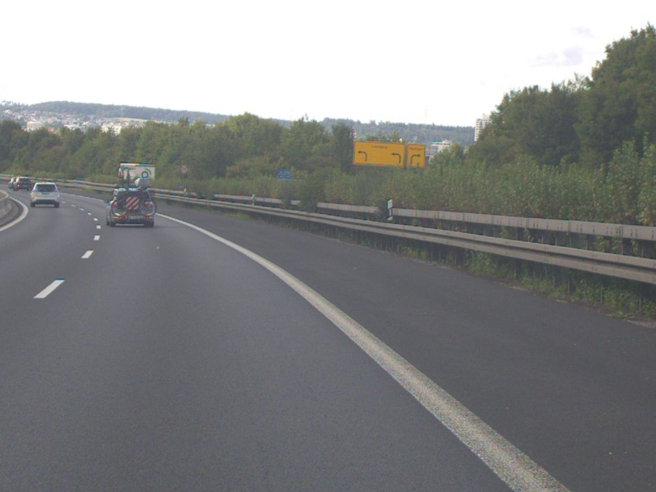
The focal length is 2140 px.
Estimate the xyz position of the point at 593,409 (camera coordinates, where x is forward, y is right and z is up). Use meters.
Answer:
(14.97, 1.84, -1.13)

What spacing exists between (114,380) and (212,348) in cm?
352

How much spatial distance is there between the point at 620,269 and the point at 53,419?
1756 cm

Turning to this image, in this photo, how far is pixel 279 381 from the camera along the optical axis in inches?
669

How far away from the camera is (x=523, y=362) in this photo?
19.3 meters

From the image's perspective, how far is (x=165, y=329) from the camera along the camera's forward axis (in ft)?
76.7

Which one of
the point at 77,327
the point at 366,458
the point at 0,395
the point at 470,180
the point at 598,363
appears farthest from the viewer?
the point at 470,180

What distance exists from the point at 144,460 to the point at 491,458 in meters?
1.99

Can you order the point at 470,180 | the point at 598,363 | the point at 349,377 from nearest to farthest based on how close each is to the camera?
1. the point at 349,377
2. the point at 598,363
3. the point at 470,180

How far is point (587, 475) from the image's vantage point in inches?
464

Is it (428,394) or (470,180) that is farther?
(470,180)

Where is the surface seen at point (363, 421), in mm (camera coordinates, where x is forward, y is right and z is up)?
(14388, 232, -1167)

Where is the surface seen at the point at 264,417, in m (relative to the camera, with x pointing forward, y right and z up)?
(14.52, -0.43, -1.16)

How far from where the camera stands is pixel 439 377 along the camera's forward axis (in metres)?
17.6

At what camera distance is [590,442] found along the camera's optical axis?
1313 cm

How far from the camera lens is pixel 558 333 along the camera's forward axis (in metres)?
23.4

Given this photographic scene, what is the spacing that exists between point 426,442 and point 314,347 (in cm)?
783

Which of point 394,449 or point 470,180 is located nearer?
point 394,449

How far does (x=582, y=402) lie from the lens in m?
15.8

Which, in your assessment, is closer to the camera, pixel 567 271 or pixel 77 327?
pixel 77 327

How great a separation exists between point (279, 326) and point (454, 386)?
7.24m

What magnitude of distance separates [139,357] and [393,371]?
2.46 meters

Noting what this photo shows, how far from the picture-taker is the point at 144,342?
69.7ft
